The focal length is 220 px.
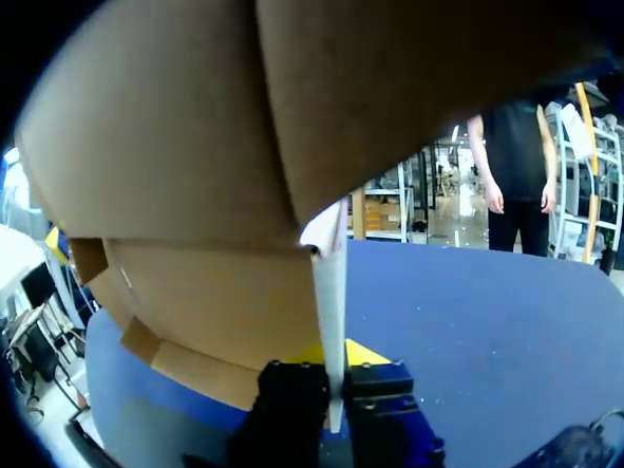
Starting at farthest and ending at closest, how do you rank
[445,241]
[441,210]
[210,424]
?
1. [441,210]
2. [445,241]
3. [210,424]

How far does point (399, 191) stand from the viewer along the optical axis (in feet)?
7.71

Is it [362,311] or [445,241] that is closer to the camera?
[362,311]

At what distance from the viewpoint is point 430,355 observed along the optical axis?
184 millimetres

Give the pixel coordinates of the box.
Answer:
[192, 142]

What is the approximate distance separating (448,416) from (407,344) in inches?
4.08

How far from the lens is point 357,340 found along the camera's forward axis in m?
0.23

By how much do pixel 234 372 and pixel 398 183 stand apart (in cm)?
257.8

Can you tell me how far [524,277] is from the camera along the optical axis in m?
0.26

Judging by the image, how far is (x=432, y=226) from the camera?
118.76 inches

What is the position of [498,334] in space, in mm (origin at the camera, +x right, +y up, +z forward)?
(221, -115, 172)

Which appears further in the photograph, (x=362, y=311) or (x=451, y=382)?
(x=362, y=311)

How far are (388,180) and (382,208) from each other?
35.3cm

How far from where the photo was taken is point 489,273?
0.31 m

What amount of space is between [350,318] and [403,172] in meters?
2.52

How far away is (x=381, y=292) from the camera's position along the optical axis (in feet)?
1.08

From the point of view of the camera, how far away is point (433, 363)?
6.76 inches

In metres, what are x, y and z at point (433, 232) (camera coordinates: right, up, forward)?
(1.741, 0.043, 2.856)
